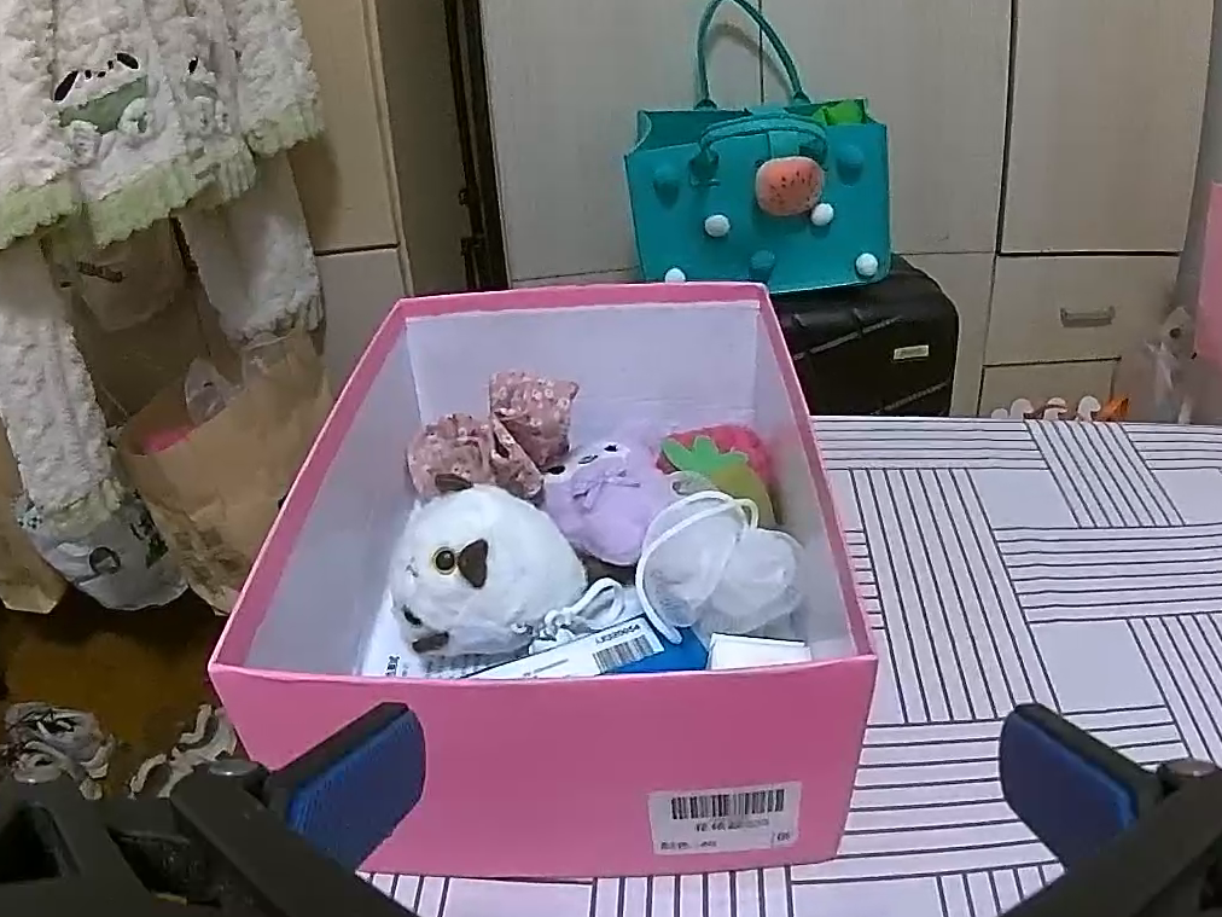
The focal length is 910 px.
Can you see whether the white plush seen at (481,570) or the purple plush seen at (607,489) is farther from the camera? The purple plush.
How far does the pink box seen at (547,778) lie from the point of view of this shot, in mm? Approx. 266 mm.
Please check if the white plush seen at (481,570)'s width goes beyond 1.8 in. Yes.
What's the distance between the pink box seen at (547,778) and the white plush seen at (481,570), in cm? Approx. 12.1 cm.
